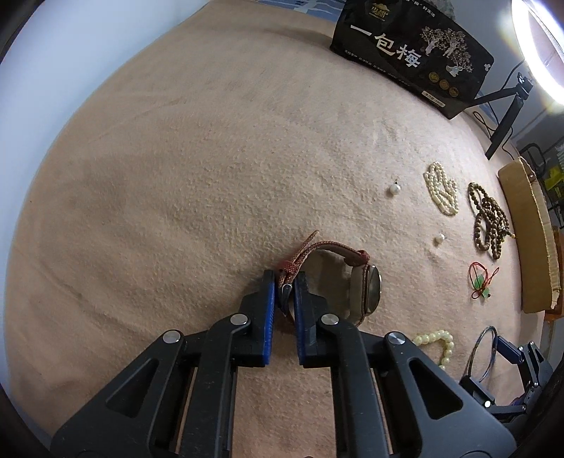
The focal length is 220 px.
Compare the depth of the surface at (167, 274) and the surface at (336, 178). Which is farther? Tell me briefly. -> The surface at (336, 178), by depth.
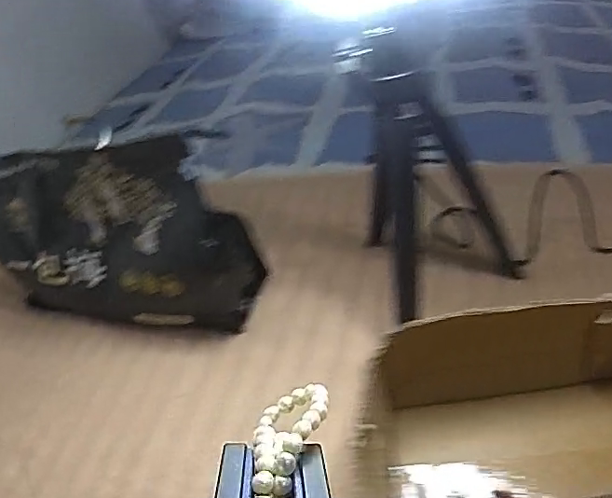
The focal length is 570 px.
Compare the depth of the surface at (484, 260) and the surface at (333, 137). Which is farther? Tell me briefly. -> The surface at (333, 137), by depth.
